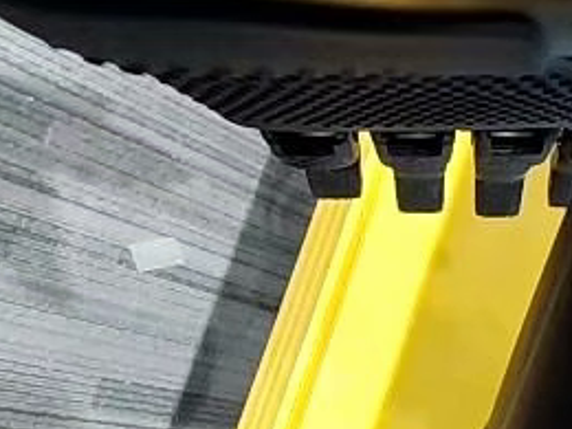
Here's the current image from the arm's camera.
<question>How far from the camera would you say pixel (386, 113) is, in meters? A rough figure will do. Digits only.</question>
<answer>0.09</answer>
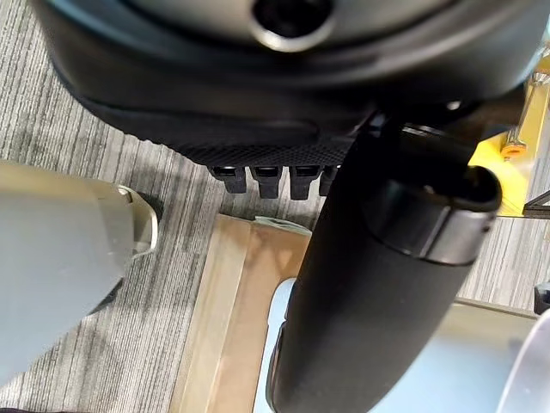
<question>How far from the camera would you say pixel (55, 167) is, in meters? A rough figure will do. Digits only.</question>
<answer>0.40</answer>
